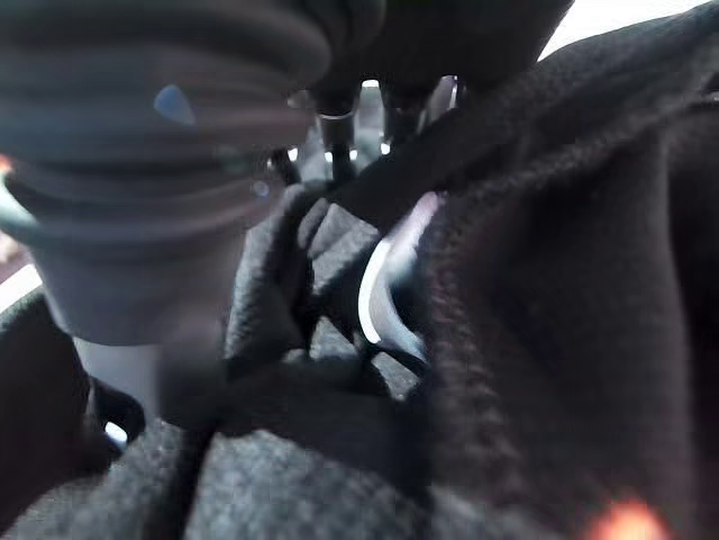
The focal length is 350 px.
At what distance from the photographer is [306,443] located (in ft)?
0.17

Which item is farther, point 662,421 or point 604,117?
point 604,117

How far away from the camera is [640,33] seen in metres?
0.07

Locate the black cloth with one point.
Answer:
(539, 281)

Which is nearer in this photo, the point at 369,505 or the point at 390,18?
the point at 369,505

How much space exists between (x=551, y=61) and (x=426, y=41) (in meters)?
0.03

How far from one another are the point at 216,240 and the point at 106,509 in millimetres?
43

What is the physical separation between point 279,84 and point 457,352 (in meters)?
0.05

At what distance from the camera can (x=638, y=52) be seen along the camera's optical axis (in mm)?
71

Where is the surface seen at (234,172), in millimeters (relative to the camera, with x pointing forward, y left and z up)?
(54, 17, 18)

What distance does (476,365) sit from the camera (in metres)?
0.05

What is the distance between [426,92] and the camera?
8.9 cm

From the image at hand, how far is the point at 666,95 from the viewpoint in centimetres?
6.4

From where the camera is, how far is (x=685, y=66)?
0.07 m

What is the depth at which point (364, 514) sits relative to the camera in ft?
0.14

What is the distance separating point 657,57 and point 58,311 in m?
0.12

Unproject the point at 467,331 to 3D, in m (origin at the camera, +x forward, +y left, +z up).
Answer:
(0.053, -0.019, -0.006)
